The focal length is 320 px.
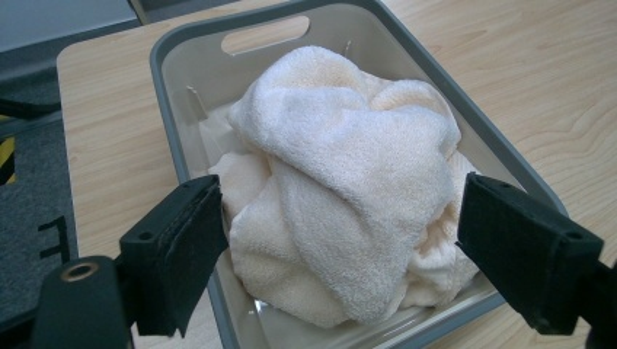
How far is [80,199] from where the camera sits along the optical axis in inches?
10.67

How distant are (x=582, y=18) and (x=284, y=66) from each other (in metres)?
0.433

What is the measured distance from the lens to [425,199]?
6.40 inches

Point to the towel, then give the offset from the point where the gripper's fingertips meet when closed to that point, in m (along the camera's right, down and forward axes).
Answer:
(349, 146), offset (0.011, -0.022, 0.047)

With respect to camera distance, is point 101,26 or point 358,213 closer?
point 358,213

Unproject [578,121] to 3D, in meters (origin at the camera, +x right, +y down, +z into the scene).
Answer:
(0.277, -0.055, 0.322)

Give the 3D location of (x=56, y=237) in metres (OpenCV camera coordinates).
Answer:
(-0.691, 0.172, 0.856)

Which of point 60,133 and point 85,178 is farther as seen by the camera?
point 60,133

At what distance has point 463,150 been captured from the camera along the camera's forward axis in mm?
227

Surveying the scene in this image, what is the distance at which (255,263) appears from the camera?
0.189 metres

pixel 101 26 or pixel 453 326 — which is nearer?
pixel 453 326

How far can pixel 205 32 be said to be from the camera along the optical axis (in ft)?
0.846

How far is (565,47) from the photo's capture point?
14.93 inches

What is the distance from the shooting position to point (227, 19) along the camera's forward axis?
10.08 inches

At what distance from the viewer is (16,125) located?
1.033m

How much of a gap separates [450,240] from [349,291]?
7.8 cm

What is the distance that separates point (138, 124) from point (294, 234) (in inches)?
9.14

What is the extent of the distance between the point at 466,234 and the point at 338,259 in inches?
2.96
